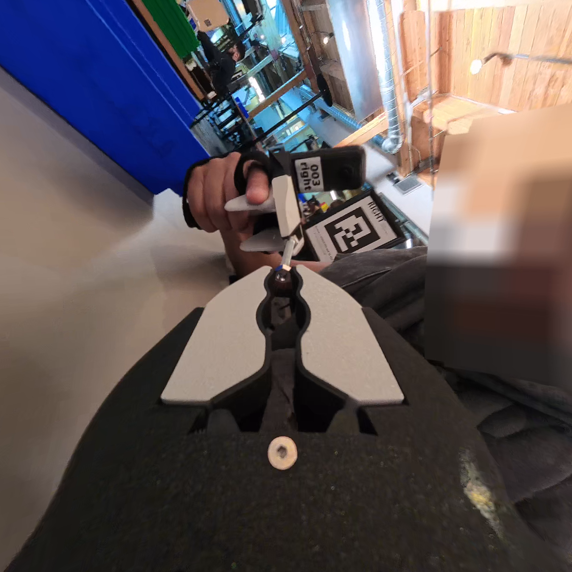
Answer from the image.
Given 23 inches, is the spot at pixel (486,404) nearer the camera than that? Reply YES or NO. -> YES
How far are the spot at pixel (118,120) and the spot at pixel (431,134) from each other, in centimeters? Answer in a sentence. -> In the real scene, the spot at pixel (118,120) and the spot at pixel (431,134) are separated by 444.9 centimeters, point to point.
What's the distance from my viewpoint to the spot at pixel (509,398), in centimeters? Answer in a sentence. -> From the lens, the spot at pixel (509,398) is about 28.7 centimeters away.
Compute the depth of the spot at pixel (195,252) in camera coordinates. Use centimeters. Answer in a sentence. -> The spot at pixel (195,252) lies at roughly 37.0 centimeters from the camera.
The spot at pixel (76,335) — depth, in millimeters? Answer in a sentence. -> The camera is separated from the spot at pixel (76,335) by 165 millimeters.
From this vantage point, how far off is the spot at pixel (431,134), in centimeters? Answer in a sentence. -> From the lens, the spot at pixel (431,134) is about 349.2 centimeters away.
